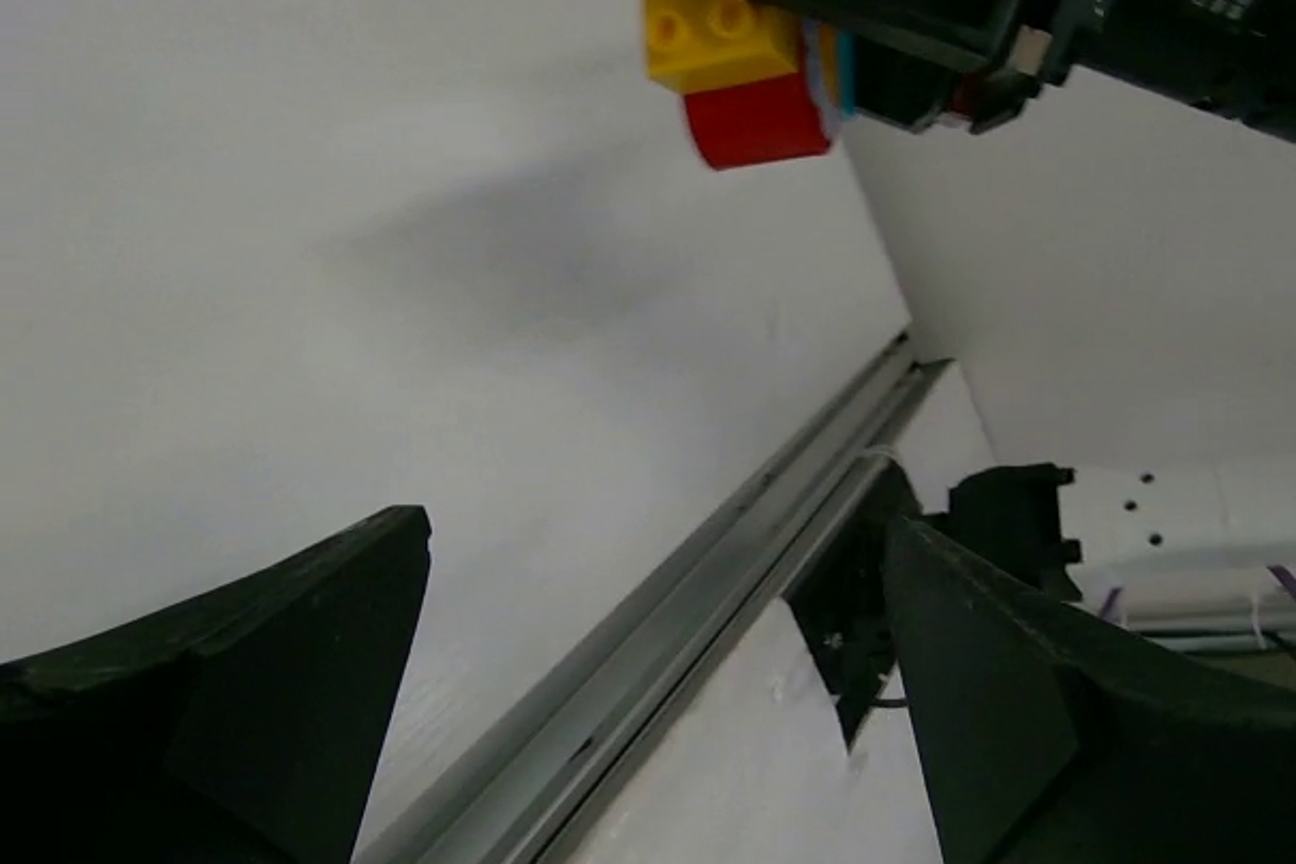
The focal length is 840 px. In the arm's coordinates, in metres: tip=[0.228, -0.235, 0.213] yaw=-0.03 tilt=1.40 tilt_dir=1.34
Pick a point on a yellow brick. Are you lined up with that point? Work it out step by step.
Yellow brick: at (711, 41)
Spot straight below the gripper: (203, 657)
Gap right in the picture ~ 0.000 m
Gap up in the picture ~ 0.113 m
Picture right, in the arm's axes = (cos(yaw), sin(yaw)) = (cos(-0.03), sin(-0.03)) = (1.000, -0.030)
Picture up, in the arm's axes = (-sin(yaw), cos(yaw)) = (0.030, 1.000)
Move = gap right * picture right + gap up * picture up = 0.000 * (1.000, -0.030) + 0.113 * (0.030, 1.000) = (0.003, 0.113) m
Target = tip + move = (0.228, -0.235) + (0.003, 0.113) = (0.231, -0.122) m
Length of the move = sqrt(0.003**2 + 0.113**2) = 0.113 m
Lined up (within 0.02 m)? 0.113 >= 0.02, so no
